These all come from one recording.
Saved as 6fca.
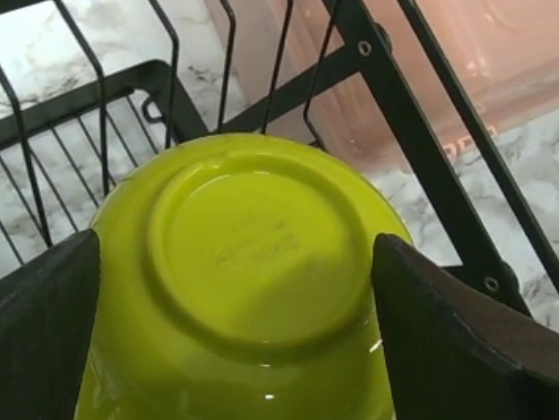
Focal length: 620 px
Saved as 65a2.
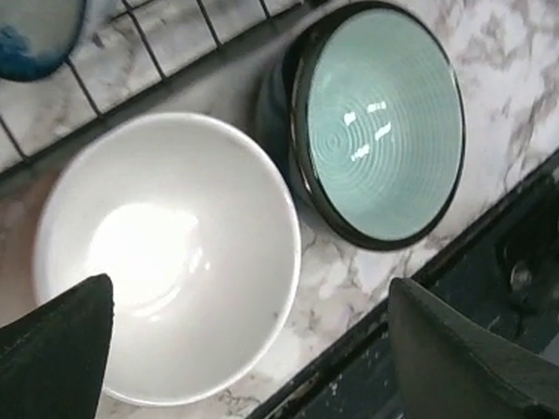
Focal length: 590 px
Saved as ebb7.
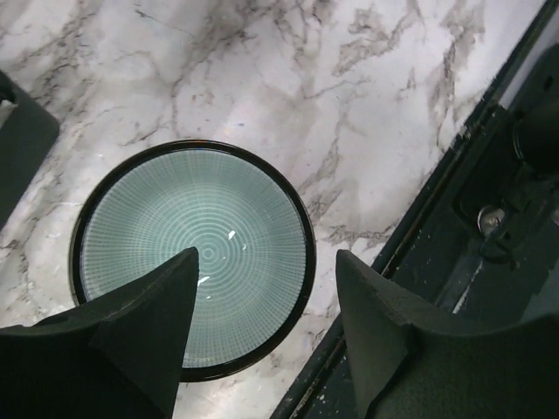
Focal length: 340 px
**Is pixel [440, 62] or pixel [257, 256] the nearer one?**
pixel [257, 256]

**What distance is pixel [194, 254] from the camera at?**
14.3 centimetres

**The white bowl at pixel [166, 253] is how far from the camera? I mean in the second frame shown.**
28.9 centimetres

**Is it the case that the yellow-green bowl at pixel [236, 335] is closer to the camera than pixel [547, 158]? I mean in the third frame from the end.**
yes

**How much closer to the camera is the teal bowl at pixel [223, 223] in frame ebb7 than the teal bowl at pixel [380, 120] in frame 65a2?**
12.9 centimetres

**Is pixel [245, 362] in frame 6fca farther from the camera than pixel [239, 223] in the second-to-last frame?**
no

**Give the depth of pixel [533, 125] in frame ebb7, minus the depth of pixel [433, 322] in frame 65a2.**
16.8 centimetres

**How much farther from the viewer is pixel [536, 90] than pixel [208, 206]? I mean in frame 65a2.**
21.3 centimetres

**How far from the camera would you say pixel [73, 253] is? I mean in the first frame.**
12.9 centimetres

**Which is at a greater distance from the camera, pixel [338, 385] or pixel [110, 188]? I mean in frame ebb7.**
pixel [338, 385]

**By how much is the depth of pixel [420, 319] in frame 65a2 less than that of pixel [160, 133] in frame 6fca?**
31.2 centimetres

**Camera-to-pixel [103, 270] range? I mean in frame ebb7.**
16.6 centimetres

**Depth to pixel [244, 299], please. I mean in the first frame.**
14.5 centimetres

